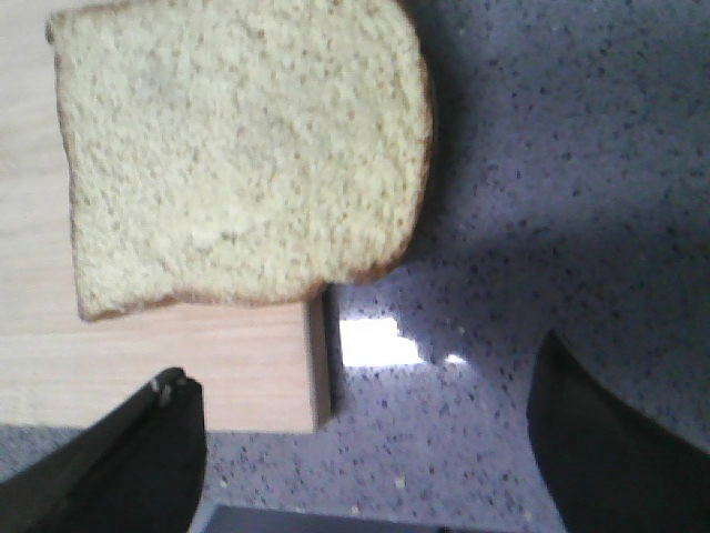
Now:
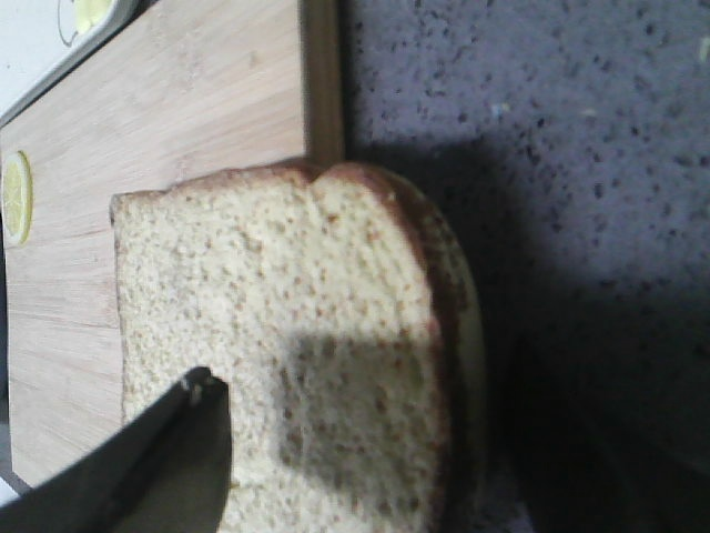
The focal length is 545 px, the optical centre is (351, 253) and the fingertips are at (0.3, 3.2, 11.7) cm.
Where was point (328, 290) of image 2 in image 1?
[335, 54]
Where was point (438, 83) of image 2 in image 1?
out of view
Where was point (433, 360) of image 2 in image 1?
[421, 85]
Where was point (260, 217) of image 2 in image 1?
[263, 8]
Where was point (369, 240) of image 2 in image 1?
[370, 14]
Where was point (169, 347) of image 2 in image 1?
[146, 142]
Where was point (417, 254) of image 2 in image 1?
[409, 17]
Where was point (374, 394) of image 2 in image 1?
[374, 121]
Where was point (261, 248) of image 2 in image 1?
[263, 33]
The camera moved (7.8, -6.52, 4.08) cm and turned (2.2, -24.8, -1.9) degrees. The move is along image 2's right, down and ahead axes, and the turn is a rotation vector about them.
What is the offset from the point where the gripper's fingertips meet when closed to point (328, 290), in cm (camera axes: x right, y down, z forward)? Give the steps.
In image 1: (335, 54)
Lens distortion: small
With the camera's turn undone = (335, 54) rotated by (-2.2, 24.8, 1.9) degrees = (589, 65)
Disparity in x = 589 - 328 = 261 px
Pixels from centre = 589 - 351 = 238 px
Depth = (focal length × move right - pixels from centre × move ahead) / disparity = (545 × 7.8 - 238 × 4.08) / 261 = (4251 - 971.04) / 261 = 3279.96 / 261 = 12.6 cm
Right of the camera = (x - centre x) × depth / focal length = (328 - 351) × 12.6 / 545 = -0.5 cm
Down from the camera = (y - centre y) × depth / focal length = (290 - 253) × 12.6 / 545 = 0.9 cm
Offset = (right, down, depth) - fingertips = (-0.5, 0.9, 12.6) - (0.3, 3.2, 11.7) = (-0.8, -2.3, 0.9) cm
Would the fingertips close on that exact spot? no
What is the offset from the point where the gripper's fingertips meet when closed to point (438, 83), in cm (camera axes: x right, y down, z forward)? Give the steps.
In image 1: out of view, so can't triangulate
Depth ≈ 14.4 cm
Right of the camera = (x - centre x) × depth / focal length = (438 - 351) × 14.4 / 545 = 2.3 cm
Down from the camera = (y - centre y) × depth / focal length = (83 - 253) × 14.4 / 545 = -4.5 cm
Offset = (right, down, depth) - fingertips = (2.3, -4.5, 14.4) - (0.3, 3.2, 11.7) = (2.0, -7.7, 2.7) cm
Would the fingertips close on that exact spot? no
